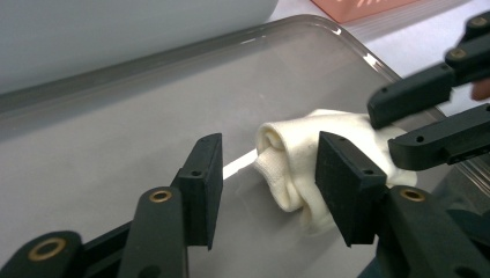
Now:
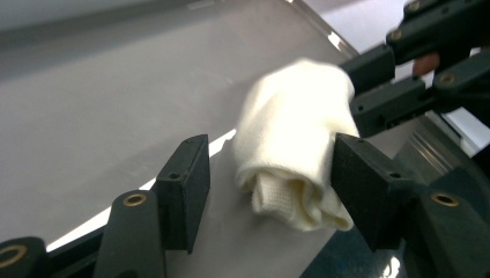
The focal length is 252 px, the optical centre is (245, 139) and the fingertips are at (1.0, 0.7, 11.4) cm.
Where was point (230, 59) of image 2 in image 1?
[278, 84]
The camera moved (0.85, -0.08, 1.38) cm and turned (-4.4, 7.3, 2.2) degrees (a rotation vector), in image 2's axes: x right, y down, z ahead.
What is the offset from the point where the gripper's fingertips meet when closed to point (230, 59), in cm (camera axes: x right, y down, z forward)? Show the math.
Same point in image 1: (278, 84)
Lens distortion: small
Without the rotation = (278, 84) rotated by (4.4, -7.3, -2.2) degrees = (244, 63)
Parallax in x = 244 - 230 = 14 px
Pixels from centre = 244 - 245 = -1 px
Depth = (focal length * move right - pixels from centre * move ahead) / parallax = (252 * 0.85 - (-1) * 1.38) / 14 = (214.2 - (-1.38)) / 14 = 215.58 / 14 = 15.4 cm
Right of the camera = (x - centre x) * depth / focal length = (230 - 245) * 15.4 / 252 = -0.9 cm
Down from the camera = (y - centre y) * depth / focal length = (59 - 139) * 15.4 / 252 = -4.9 cm
From the fingertips = (right, down, depth) - fingertips = (-0.9, -4.9, 15.4) - (1.0, 0.7, 11.4) = (-1.9, -5.6, 4.0) cm
If I closed now, would that point be between the fingertips? no
